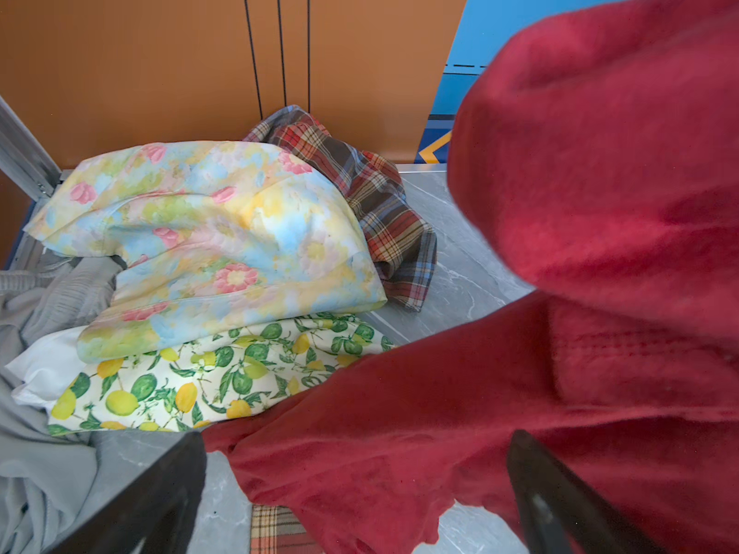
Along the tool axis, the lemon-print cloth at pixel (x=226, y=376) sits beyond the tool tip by 0.16 metres.
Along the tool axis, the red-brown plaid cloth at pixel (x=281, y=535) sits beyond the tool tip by 0.10 metres.
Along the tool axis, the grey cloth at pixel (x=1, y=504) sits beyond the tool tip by 0.09 metres.
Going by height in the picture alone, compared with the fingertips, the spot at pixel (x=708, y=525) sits lower.
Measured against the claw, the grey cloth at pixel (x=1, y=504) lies left.
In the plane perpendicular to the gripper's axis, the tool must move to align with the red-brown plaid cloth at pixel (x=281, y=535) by 0.07 metres left and 0.26 metres down.
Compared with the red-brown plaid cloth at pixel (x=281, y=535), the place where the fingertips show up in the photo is higher.
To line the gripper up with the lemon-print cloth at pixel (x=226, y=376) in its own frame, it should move 0.12 metres left and 0.12 metres down.
